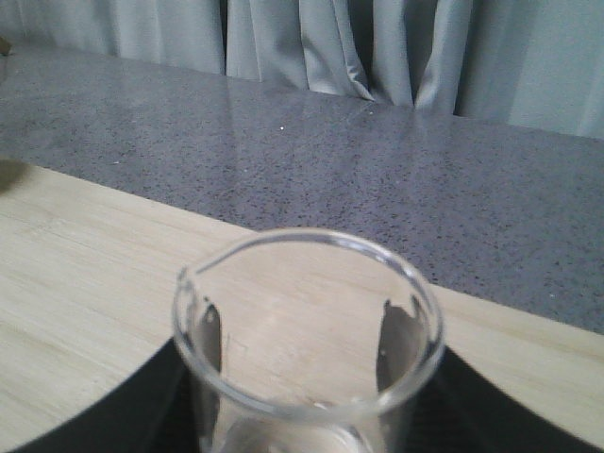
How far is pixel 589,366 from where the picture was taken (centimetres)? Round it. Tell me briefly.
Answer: Relative to the camera, pixel 589,366 sits at a depth of 15 centimetres.
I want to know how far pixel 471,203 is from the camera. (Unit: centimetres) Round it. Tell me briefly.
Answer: The camera sees pixel 471,203 at a depth of 30 centimetres.
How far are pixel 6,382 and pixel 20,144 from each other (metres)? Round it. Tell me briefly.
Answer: distance from pixel 6,382 to pixel 20,144 is roughly 0.27 metres
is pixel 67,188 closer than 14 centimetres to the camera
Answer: no
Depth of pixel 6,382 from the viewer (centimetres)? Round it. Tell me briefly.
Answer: The camera is separated from pixel 6,382 by 14 centimetres.
